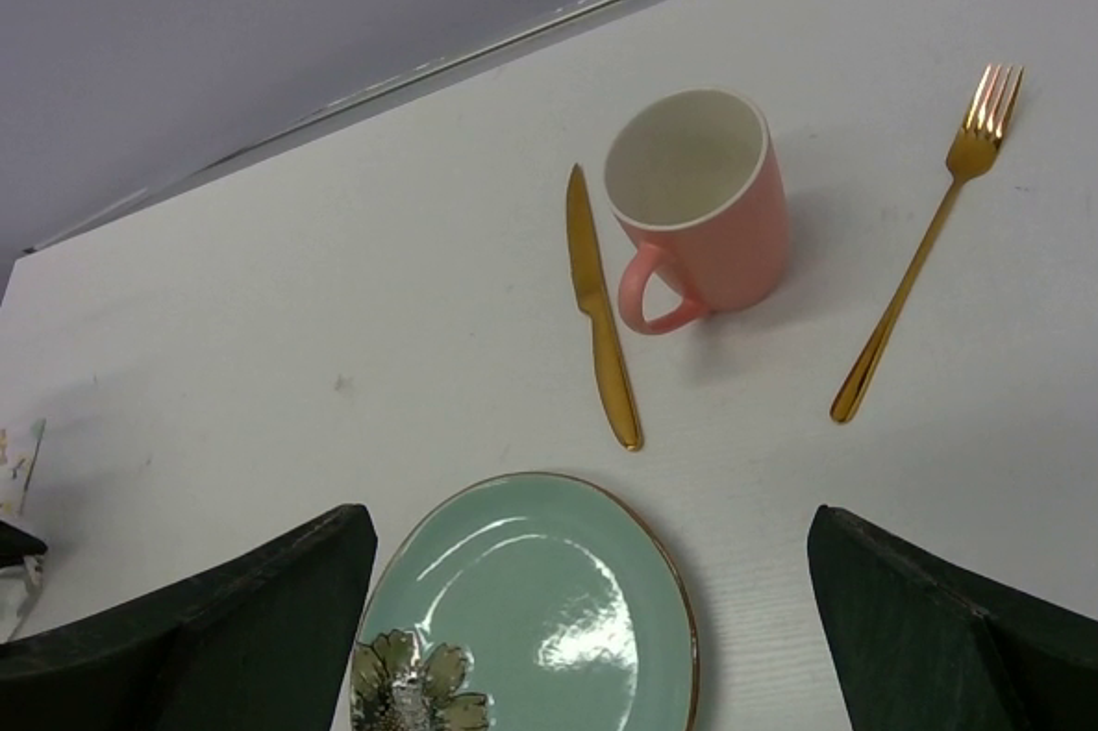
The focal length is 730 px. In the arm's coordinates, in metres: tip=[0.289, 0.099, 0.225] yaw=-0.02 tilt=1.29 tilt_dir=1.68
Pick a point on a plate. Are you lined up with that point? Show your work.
Plate: at (524, 667)
Going straight down, the gripper lands at: (784, 639)
Error right in the image ≈ -0.134 m
Error up in the image ≈ -0.009 m
Image right, in the arm's axes = (cos(yaw), sin(yaw)) = (cos(-0.02), sin(-0.02)) = (1.000, -0.020)
Image up, in the arm's axes = (-sin(yaw), cos(yaw)) = (0.020, 1.000)
Move = error right × image right + error up × image up = -0.134 × (1.000, -0.020) + (-0.009) × (0.020, 1.000) = (-0.134, -0.006) m
Target = tip + move = (0.289, 0.099) + (-0.134, -0.006) = (0.155, 0.093) m
Length of the move = √((-0.134)² + (-0.006)²) = 0.134 m
Lined up (within 0.02 m)? 0.134 ≥ 0.02, so no
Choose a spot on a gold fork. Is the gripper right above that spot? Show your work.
Gold fork: at (976, 143)
Going straight down, the gripper lands at: (784, 639)
Error right in the image ≈ 0.128 m
Error up in the image ≈ 0.250 m
Image right, in the arm's axes = (cos(yaw), sin(yaw)) = (cos(-0.02), sin(-0.02)) = (1.000, -0.020)
Image up, in the arm's axes = (-sin(yaw), cos(yaw)) = (0.020, 1.000)
Move = error right × image right + error up × image up = 0.128 × (1.000, -0.020) + 0.250 × (0.020, 1.000) = (0.133, 0.247) m
Target = tip + move = (0.289, 0.099) + (0.133, 0.247) = (0.422, 0.346) m
Length of the move = √(0.133² + 0.247²) = 0.281 m
Lined up (within 0.02 m)? 0.281 ≥ 0.02, so no
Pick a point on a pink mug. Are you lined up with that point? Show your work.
Pink mug: at (693, 180)
Going straight down, the gripper lands at: (784, 639)
Error right in the image ≈ -0.012 m
Error up in the image ≈ 0.225 m
Image right, in the arm's axes = (cos(yaw), sin(yaw)) = (cos(-0.02), sin(-0.02)) = (1.000, -0.020)
Image up, in the arm's axes = (-sin(yaw), cos(yaw)) = (0.020, 1.000)
Move = error right × image right + error up × image up = -0.012 × (1.000, -0.020) + 0.225 × (0.020, 1.000) = (-0.007, 0.225) m
Target = tip + move = (0.289, 0.099) + (-0.007, 0.225) = (0.282, 0.324) m
Length of the move = √((-0.007)² + 0.225²) = 0.225 m
Lined up (within 0.02 m)? 0.225 ≥ 0.02, so no
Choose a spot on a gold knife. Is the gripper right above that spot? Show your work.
Gold knife: at (615, 389)
Going straight down, the gripper lands at: (784, 639)
Error right in the image ≈ -0.081 m
Error up in the image ≈ 0.141 m
Image right, in the arm's axes = (cos(yaw), sin(yaw)) = (cos(-0.02), sin(-0.02)) = (1.000, -0.020)
Image up, in the arm's axes = (-sin(yaw), cos(yaw)) = (0.020, 1.000)
Move = error right × image right + error up × image up = -0.081 × (1.000, -0.020) + 0.141 × (0.020, 1.000) = (-0.078, 0.143) m
Target = tip + move = (0.289, 0.099) + (-0.078, 0.143) = (0.211, 0.242) m
Length of the move = √((-0.078)² + 0.143²) = 0.163 m
Lined up (within 0.02 m)? 0.163 ≥ 0.02, so no
